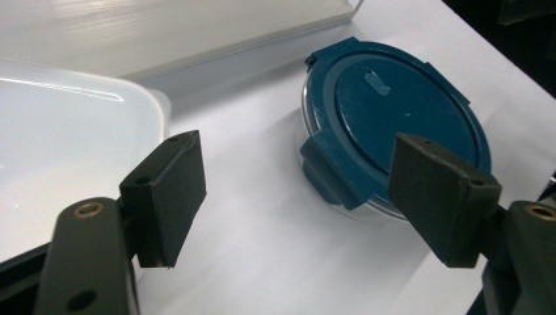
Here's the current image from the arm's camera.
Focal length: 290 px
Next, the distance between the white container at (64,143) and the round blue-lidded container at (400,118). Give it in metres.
0.198 metres
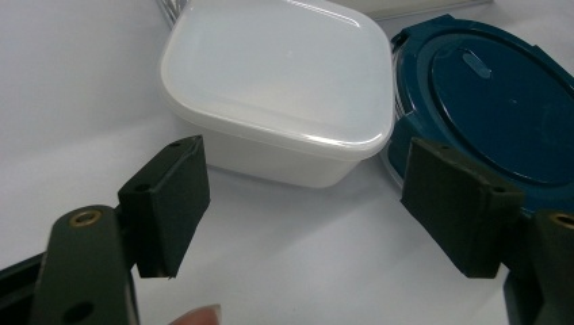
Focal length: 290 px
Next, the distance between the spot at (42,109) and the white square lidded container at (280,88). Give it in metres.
0.150 metres
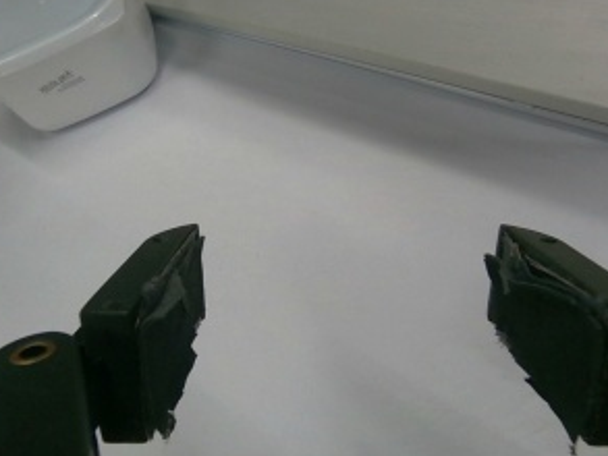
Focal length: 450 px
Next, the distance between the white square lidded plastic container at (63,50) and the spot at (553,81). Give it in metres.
0.274 metres
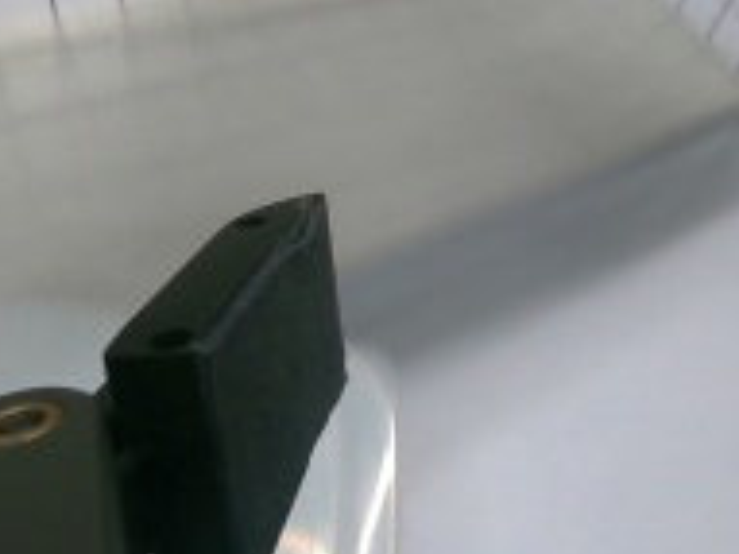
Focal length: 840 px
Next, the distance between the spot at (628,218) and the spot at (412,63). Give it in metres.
0.117 metres
